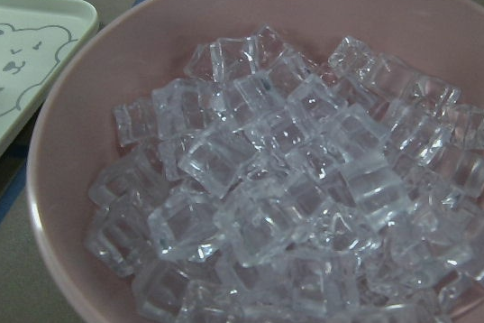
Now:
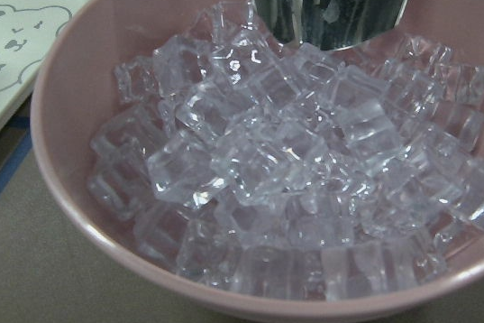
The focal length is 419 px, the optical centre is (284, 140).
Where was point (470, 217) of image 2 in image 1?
[478, 277]
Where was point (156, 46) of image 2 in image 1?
[157, 84]
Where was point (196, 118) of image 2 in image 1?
[198, 167]
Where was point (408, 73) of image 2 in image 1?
[415, 116]
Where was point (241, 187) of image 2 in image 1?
[244, 245]
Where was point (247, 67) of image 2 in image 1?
[251, 109]
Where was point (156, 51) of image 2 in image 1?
[157, 91]
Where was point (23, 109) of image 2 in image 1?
[21, 137]
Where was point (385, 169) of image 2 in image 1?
[391, 222]
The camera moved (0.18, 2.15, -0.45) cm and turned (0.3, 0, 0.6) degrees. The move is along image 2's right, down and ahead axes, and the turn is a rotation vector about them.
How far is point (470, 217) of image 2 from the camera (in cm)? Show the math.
Same point in image 1: (478, 277)
Lens distortion: small
With the camera's turn undone = (478, 277) rotated by (-0.3, 0, -0.6) degrees = (480, 277)
Parallax in y = 277 - 217 = 60 px
Pixels from centre = 277 - 140 = 137 px
Depth = (focal length × move down - pixels from centre × move ahead) / parallax = (419 × 2.15 - 137 × (-0.45)) / 60 = (900.85 - (-61.65)) / 60 = 962.5 / 60 = 16.0 cm
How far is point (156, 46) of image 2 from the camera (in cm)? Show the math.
Same point in image 1: (157, 84)
Lens distortion: small
With the camera's turn undone = (157, 84) rotated by (-0.3, 0, -0.6) degrees = (157, 88)
Parallax in y = 88 - 46 = 42 px
Pixels from centre = 88 - 140 = -52 px
Depth = (focal length × move down - pixels from centre × move ahead) / parallax = (419 × 2.15 - (-52) × (-0.45)) / 42 = (900.85 - 23.4) / 42 = 877.45 / 42 = 20.9 cm
